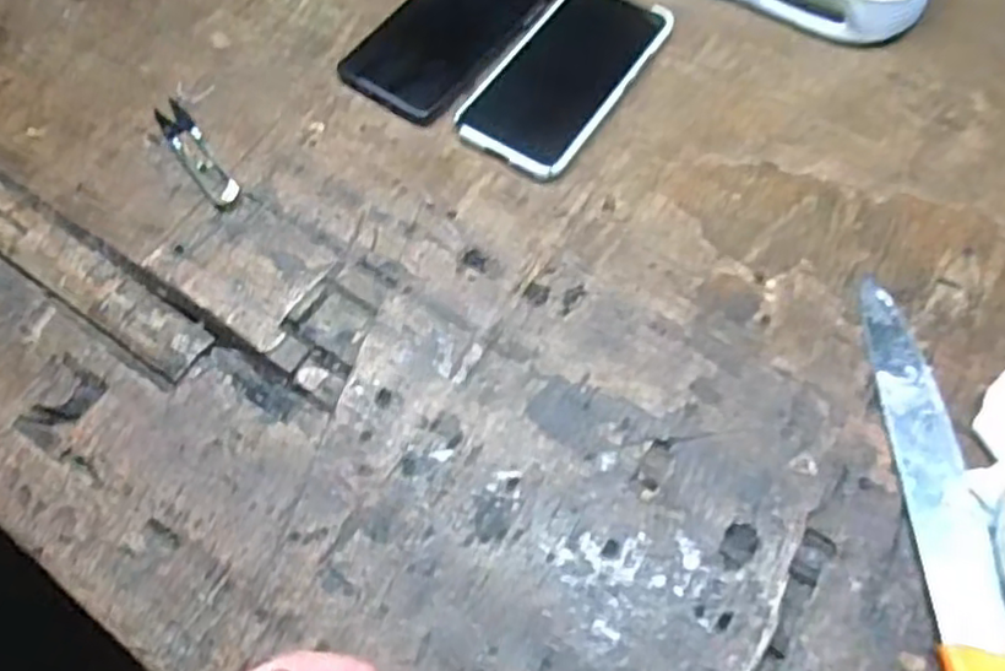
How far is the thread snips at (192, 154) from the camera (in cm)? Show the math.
Opposite edges: (156, 108), (227, 210)
True size ≈ 7.7 cm
Size in pixels = sqrt((227 - 156)^2 + (210 - 108)^2) = 124 px
Focal length ≈ 790 px
Distance = focal length * true size / size in pixels = 790 * 7.7 / 124 = 49.1 cm
